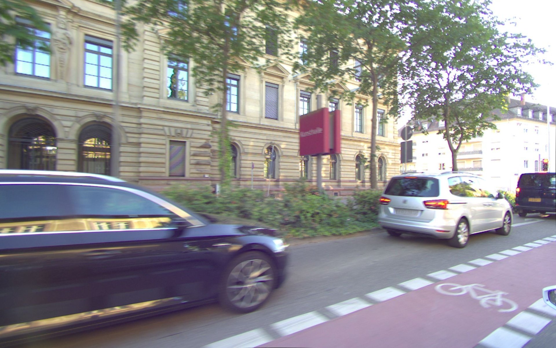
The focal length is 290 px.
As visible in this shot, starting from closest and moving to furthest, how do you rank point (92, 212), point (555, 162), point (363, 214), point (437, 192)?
point (92, 212)
point (437, 192)
point (363, 214)
point (555, 162)

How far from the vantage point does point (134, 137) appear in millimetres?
16414

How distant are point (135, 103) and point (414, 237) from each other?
15.6 meters

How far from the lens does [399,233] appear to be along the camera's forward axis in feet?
26.0

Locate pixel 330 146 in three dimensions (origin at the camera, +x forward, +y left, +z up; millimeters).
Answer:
(8619, -1511, 852)

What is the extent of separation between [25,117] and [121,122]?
560cm

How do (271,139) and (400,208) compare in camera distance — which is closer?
(400,208)

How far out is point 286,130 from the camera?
2324 cm

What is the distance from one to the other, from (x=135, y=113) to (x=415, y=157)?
179ft

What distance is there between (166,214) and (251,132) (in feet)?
62.0

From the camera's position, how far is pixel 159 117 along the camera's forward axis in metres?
16.9

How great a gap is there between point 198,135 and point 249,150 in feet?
14.3

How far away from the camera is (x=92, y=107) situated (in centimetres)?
1528

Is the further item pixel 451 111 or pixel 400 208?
pixel 451 111

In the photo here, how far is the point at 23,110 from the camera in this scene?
14.0 metres

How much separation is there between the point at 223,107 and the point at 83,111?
1161 centimetres

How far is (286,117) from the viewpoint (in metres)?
23.6

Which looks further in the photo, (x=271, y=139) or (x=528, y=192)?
(x=271, y=139)

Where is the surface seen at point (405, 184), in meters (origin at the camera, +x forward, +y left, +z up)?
(6.88, -3.02, -0.20)

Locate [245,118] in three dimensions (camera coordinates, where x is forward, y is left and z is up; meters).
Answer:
(21.26, 2.61, 4.14)

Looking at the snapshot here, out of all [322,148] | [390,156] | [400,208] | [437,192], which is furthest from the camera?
[390,156]

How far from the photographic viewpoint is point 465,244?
6.85 meters

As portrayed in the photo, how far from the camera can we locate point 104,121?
1604 cm
